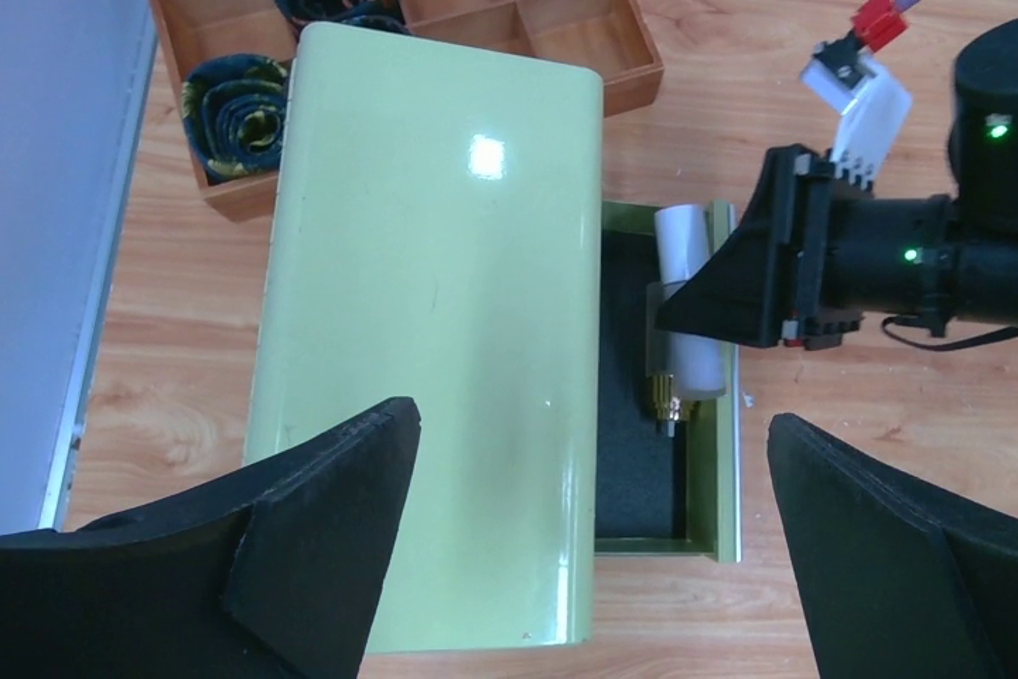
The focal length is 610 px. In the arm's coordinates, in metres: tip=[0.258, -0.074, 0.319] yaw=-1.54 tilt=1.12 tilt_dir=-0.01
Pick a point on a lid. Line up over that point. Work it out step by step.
Lid: pixel (431, 303)
Spot straight below the gripper: (569, 454)
Gap right in the picture ≈ -0.063 m
Gap up in the picture ≈ 0.064 m
Picture right, in the arm's axes = (cos(yaw), sin(yaw)) = (cos(-1.54), sin(-1.54)) = (0.031, -1.000)
Picture up, in the arm's axes = (-sin(yaw), cos(yaw)) = (1.000, 0.031)
Move = gap right × picture right + gap up × picture up = -0.063 × (0.031, -1.000) + 0.064 × (1.000, 0.031) = (0.062, 0.065) m
Target = tip + move = (0.258, -0.074) + (0.062, 0.065) = (0.320, -0.009) m
Length of the move = √(0.062² + 0.065²) = 0.090 m
Lined up before moving (within 0.02 m)? 0.090 ≥ 0.02, so no
